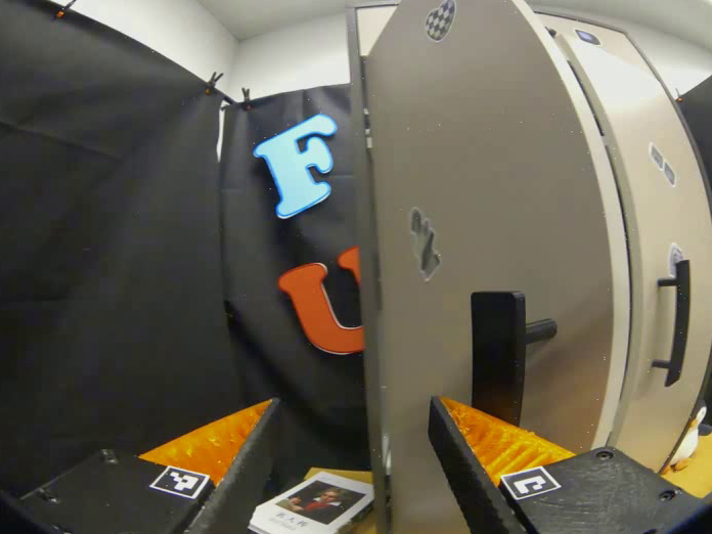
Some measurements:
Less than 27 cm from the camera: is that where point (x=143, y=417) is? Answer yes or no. No
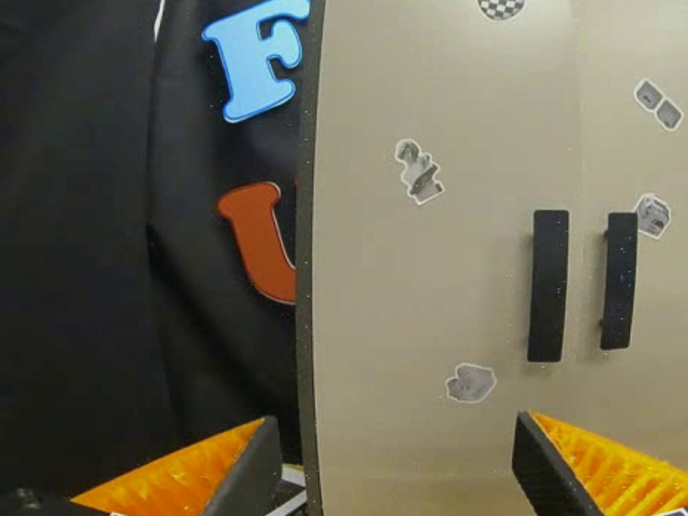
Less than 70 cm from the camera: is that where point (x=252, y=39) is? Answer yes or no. No
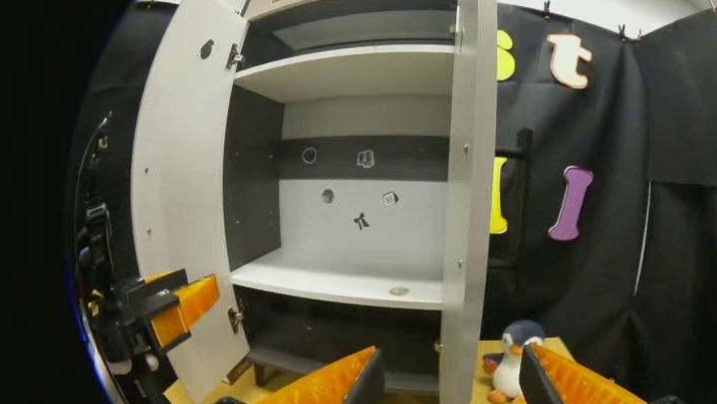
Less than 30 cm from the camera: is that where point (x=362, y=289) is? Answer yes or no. No
